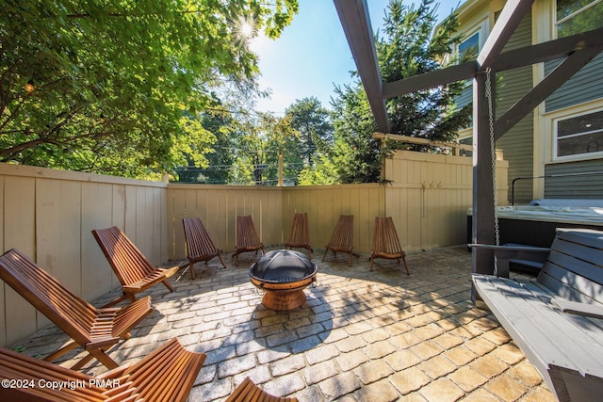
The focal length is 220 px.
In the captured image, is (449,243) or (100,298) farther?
(449,243)

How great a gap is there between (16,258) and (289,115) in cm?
687

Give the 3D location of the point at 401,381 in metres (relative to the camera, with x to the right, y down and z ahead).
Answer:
(0.69, 1.24, 1.50)

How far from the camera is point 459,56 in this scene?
479 centimetres

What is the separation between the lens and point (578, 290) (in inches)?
64.2

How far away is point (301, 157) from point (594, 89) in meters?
13.2

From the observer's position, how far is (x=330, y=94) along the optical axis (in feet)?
17.5

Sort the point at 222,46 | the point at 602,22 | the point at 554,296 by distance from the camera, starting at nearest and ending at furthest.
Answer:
the point at 554,296 < the point at 222,46 < the point at 602,22

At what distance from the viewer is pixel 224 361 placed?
168 cm

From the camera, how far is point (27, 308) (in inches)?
77.9

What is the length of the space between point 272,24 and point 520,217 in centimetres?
498

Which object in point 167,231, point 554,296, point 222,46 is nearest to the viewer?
point 554,296

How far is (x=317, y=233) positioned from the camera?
5180 mm

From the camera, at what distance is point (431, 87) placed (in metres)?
2.79

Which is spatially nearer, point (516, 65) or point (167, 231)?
point (516, 65)

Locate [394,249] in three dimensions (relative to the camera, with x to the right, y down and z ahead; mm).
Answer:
(1609, 833, 3791)

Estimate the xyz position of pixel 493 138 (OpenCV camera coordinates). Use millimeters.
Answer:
(2209, -716, 2520)

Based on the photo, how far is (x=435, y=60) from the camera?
15.6 ft

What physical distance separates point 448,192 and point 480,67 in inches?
130

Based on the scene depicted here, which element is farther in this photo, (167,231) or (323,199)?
(323,199)

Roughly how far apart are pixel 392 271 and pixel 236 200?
351cm

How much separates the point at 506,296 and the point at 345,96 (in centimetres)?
470

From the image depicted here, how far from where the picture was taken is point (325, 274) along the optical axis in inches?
139
